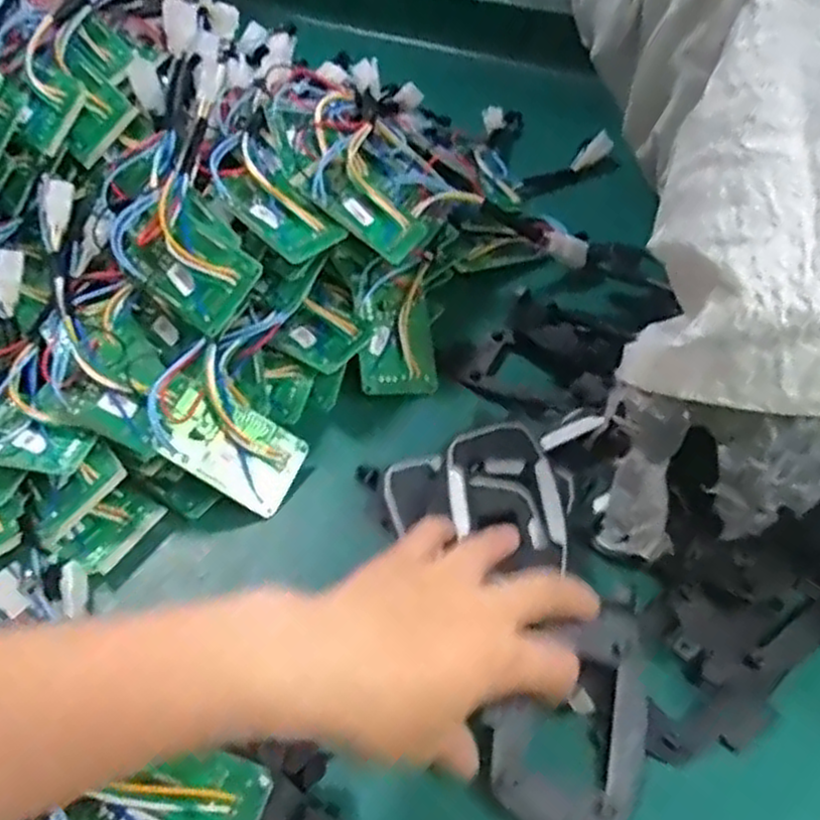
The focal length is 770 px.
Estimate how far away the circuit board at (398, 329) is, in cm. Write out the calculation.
Opposite edges: (397, 281), (410, 395)
Actual span ≈ 7.3 cm
Span in pixels = √((410 − 397)² + (395 − 281)²) = 115 px
Distance from the camera = focal length × actual span / span in pixels = 770 × 7.3 / 115 = 48.9 cm
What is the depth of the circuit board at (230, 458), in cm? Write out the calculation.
Opposite edges: (158, 398), (294, 480)
Actual span ≈ 8.8 cm
Span in pixels = √((294 − 158)² + (480 − 398)²) = 159 px
Distance from the camera = focal length × actual span / span in pixels = 770 × 8.8 / 159 = 42.6 cm
